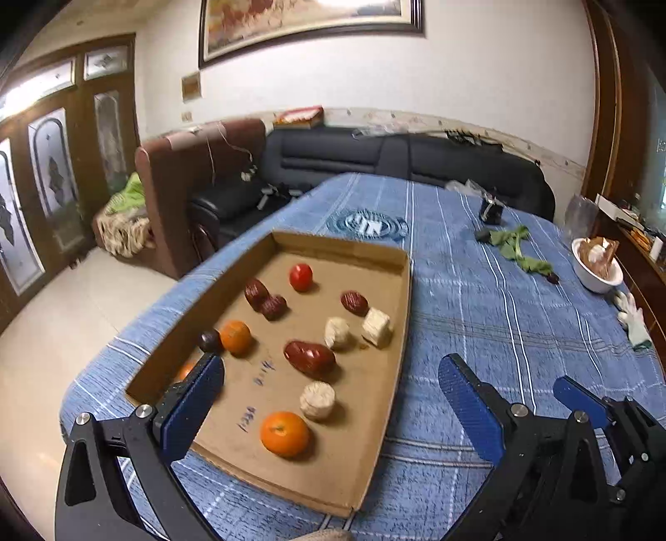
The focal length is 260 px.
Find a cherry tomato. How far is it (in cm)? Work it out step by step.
Position in the image: (301, 273)
Edges: (300, 263), (300, 291)
Size in pixels = 291 - 263 = 28 px
True size ≈ 3.4 cm
Depth = focal length * true size / size in pixels = 260 * 3.4 / 28 = 31.6 cm
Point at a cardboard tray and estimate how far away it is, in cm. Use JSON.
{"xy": [329, 480], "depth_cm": 14.5}
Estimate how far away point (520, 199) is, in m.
1.058
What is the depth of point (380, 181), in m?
0.673
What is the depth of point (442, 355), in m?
0.240
